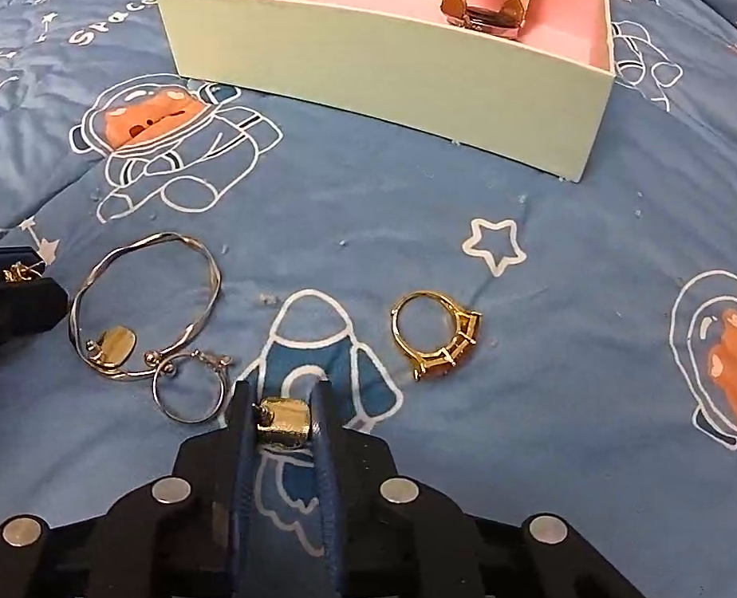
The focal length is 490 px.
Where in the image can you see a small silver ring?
[190, 389]

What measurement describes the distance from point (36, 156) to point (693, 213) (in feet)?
0.92

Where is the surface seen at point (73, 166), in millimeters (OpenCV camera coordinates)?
(-120, -55, 170)

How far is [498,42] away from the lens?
14.5 cm

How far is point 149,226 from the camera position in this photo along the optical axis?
0.498ft

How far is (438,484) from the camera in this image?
110mm

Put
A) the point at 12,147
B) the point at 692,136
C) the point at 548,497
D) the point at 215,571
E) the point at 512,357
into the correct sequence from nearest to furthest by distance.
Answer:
1. the point at 215,571
2. the point at 548,497
3. the point at 512,357
4. the point at 12,147
5. the point at 692,136

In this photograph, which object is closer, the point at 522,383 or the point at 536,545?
the point at 536,545

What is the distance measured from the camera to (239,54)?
0.19m

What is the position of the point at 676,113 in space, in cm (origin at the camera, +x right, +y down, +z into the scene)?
(16.7, -9.1, 20.7)

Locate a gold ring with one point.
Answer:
(431,332)

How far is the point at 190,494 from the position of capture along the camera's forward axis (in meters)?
0.07

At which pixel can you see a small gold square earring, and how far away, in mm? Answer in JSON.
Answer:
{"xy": [284, 420], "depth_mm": 113}

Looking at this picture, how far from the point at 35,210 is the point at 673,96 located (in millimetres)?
312

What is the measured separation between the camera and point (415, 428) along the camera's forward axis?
118 mm

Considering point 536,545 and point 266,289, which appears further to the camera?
point 266,289

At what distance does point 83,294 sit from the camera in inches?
5.29

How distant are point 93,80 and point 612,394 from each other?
0.877 feet

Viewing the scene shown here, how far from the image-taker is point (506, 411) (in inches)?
4.82

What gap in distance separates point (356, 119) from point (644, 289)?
5.05 inches
